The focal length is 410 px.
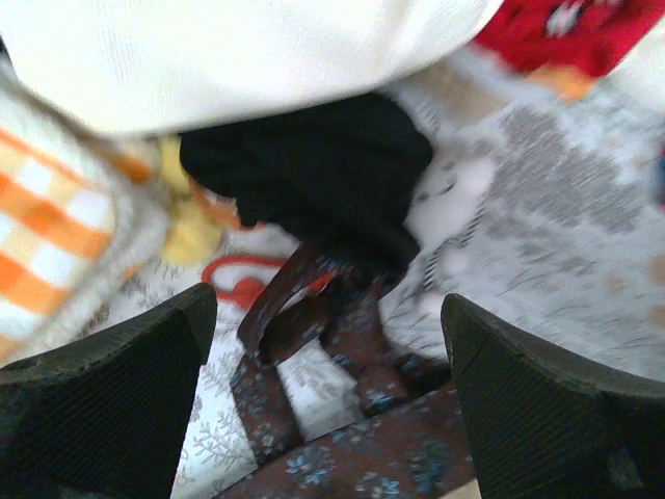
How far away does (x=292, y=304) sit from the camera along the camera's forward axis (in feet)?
0.942

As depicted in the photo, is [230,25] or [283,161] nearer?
[230,25]

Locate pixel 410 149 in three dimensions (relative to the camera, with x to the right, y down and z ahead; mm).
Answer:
(53, -72, 272)

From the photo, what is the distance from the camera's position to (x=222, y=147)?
0.848 feet

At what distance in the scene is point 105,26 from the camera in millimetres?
204

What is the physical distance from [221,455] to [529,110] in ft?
1.223

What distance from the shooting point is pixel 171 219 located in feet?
0.951

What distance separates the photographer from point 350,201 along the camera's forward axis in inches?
9.46

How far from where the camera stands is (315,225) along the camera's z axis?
24.8 cm

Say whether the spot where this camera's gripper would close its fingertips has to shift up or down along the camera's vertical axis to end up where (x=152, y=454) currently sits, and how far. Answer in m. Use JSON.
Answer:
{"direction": "down", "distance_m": 0.035}

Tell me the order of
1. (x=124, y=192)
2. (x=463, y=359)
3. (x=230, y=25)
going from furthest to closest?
(x=124, y=192) > (x=230, y=25) > (x=463, y=359)

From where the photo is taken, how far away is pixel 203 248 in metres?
0.298

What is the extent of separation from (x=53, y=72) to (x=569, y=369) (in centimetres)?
26.8

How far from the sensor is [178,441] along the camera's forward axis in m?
0.120

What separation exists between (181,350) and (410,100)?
0.933 feet

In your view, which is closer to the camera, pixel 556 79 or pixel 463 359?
pixel 463 359

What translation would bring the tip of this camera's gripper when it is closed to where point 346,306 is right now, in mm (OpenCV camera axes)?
(11, 17, 118)

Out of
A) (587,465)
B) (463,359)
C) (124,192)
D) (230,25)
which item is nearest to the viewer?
(587,465)

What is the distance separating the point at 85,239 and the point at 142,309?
75 mm

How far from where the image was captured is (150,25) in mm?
206

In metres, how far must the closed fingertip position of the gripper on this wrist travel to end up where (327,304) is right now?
0.132

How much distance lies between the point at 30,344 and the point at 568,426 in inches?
11.75

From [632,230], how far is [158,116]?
37.7cm

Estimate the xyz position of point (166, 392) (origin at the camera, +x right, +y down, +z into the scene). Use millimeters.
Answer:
(-45, 37, 110)

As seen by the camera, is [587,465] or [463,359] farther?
[463,359]

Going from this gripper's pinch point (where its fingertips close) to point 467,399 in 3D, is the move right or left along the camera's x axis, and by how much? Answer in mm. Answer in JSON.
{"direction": "right", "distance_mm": 43}

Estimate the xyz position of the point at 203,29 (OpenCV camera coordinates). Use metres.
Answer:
(-0.067, -0.119, 0.209)
